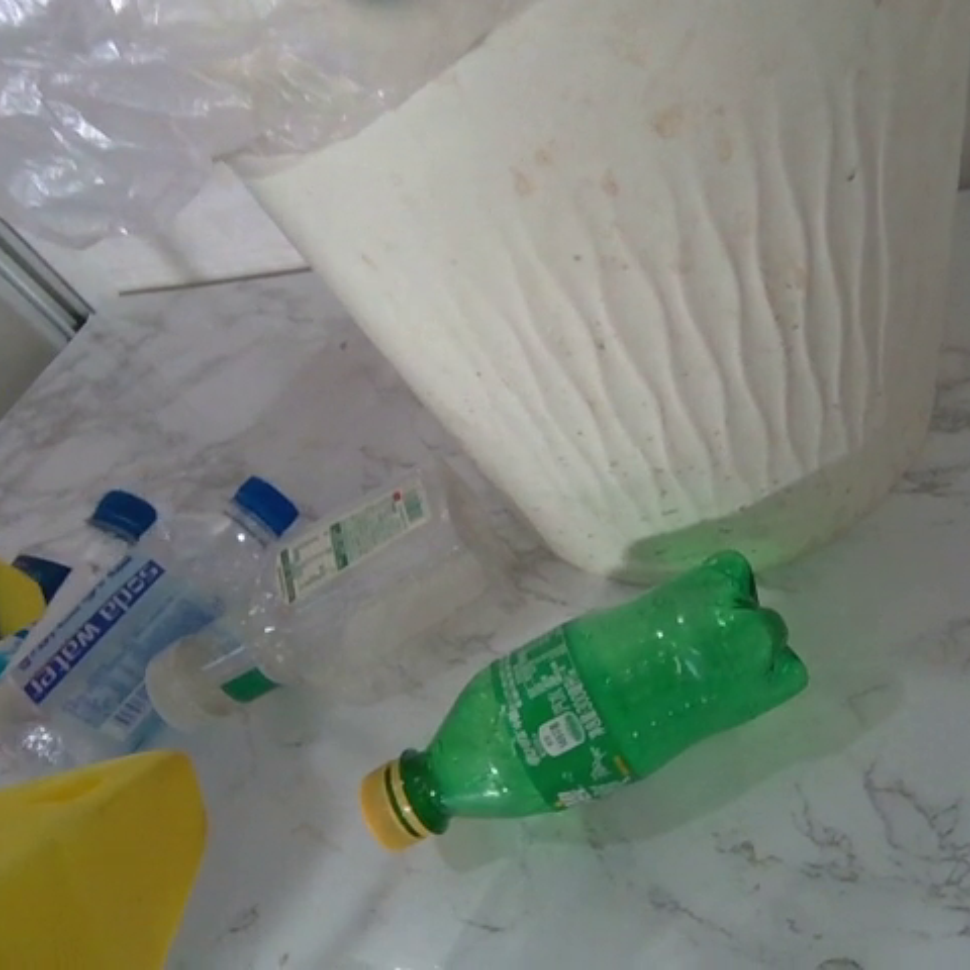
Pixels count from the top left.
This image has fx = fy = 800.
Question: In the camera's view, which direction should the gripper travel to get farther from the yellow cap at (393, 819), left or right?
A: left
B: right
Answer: B

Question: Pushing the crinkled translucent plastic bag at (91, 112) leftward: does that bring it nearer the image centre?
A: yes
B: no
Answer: B

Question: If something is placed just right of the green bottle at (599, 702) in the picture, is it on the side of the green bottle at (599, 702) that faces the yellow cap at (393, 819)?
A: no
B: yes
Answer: A

